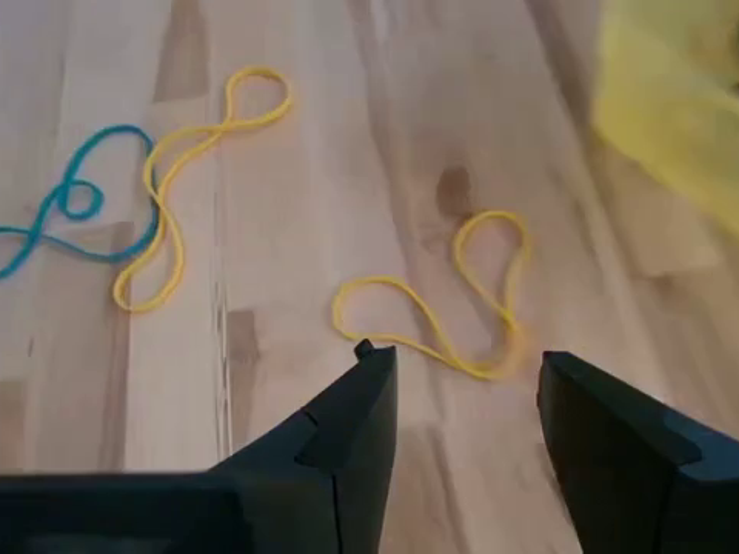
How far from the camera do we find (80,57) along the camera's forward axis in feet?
0.999

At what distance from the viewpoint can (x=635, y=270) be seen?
0.212 meters

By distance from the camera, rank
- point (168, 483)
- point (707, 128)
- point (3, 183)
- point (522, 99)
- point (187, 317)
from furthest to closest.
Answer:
point (3, 183) > point (522, 99) > point (187, 317) > point (707, 128) > point (168, 483)

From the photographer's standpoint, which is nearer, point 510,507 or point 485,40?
point 510,507

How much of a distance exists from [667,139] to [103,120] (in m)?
0.282

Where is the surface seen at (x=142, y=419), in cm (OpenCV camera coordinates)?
(-9.4, 5.9, 22.0)

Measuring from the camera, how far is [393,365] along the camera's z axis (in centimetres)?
9.7

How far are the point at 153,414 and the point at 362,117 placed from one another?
0.559 feet

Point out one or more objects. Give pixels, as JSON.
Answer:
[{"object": "yellow band", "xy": [428, 316]}]

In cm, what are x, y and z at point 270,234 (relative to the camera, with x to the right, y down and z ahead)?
(-4.6, -2.0, 24.5)

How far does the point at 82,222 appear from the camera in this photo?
261 mm

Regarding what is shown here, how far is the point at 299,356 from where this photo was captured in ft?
0.723

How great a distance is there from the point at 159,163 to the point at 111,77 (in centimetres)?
7.0

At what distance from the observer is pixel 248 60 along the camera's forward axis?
28.9cm

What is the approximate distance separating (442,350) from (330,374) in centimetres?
4.9

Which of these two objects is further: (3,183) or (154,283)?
(3,183)

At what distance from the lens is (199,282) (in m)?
0.240

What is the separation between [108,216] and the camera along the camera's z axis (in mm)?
261
